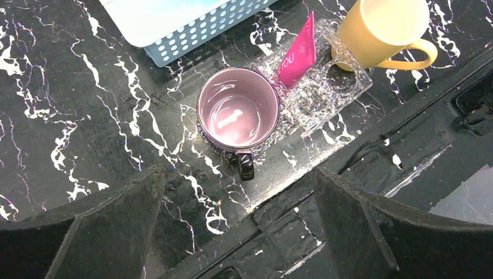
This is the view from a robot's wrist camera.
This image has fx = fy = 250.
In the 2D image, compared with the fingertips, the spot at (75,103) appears higher.
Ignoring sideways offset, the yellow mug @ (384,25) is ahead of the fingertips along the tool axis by 19.3 cm.
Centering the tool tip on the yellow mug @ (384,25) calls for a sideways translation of 16.0 cm to the right.
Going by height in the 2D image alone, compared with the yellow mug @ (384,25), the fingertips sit lower.
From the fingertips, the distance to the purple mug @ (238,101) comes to 21.4 cm.
